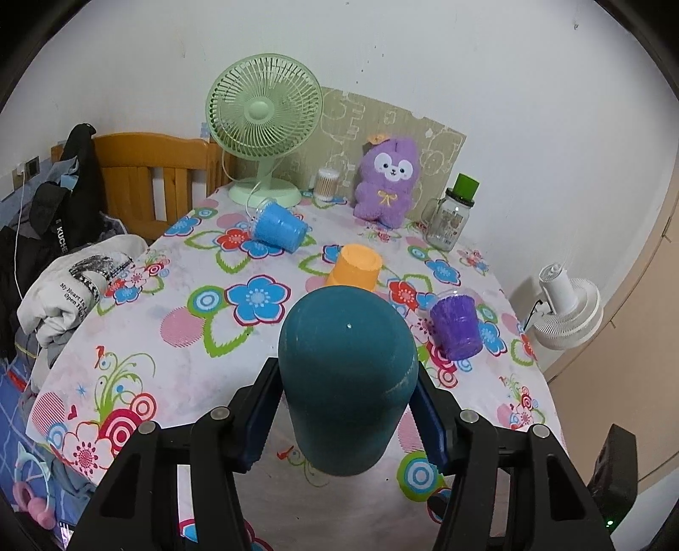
Which is nearer in depth, the spot at x=336, y=457 or the spot at x=204, y=348? Looks like the spot at x=336, y=457.
Find the depth of the spot at x=556, y=261. No need to be exact. Close to 724mm.
Camera-wise, the spot at x=442, y=459 or the spot at x=266, y=111, which is closer? The spot at x=442, y=459, by the look of it.
What's the as-the-crow-flies distance from the spot at x=454, y=146 to the spot at x=336, y=457? No need to be exact. Close to 704mm.
